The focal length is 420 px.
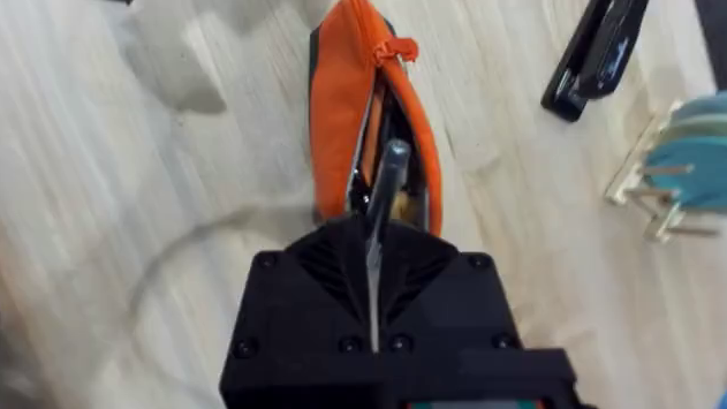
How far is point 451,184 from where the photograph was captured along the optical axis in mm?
406

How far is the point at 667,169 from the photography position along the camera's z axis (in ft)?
1.288

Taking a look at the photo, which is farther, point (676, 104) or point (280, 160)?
point (676, 104)

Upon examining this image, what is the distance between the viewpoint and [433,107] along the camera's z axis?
400mm

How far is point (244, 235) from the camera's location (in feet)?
1.229

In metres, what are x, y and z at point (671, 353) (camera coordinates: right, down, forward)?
(0.341, 0.165, 0.463)

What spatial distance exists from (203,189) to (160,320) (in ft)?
0.388

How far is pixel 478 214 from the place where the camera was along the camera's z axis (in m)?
0.413

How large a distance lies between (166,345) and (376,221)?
0.270 meters

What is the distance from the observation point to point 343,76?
31.3 cm

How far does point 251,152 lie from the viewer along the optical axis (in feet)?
1.223

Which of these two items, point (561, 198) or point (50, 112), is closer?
point (50, 112)

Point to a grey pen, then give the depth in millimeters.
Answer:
[386, 189], 189 millimeters

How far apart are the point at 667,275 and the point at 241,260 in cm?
45.0

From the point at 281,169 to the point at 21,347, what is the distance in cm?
25.3

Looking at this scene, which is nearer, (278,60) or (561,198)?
(278,60)

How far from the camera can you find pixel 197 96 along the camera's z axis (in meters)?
0.363

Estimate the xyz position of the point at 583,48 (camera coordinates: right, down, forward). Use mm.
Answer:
(218, -155, 412)
